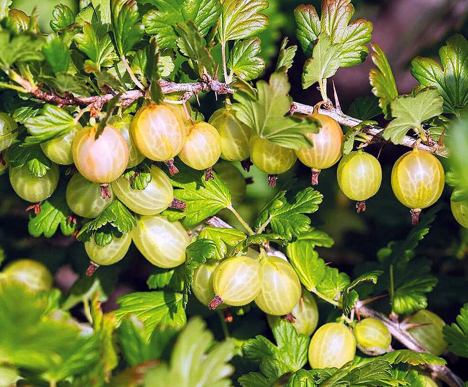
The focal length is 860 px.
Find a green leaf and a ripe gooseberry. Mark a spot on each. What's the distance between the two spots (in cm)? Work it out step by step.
Green leaf: pixel (273, 113), depth ≈ 27.5 cm
Ripe gooseberry: pixel (417, 181), depth ≈ 29.2 cm
Gap in the image plane ≈ 5.4 cm
Depth gap = 29.2 - 27.5 = 1.7 cm
Total distance = sqrt(gap in the image plane^2 + depth gap^2) = sqrt(5.4^2 + 1.7^2) = 5.7 cm
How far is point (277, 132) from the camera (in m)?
0.279
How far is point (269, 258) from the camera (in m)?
0.325
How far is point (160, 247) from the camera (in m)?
0.324
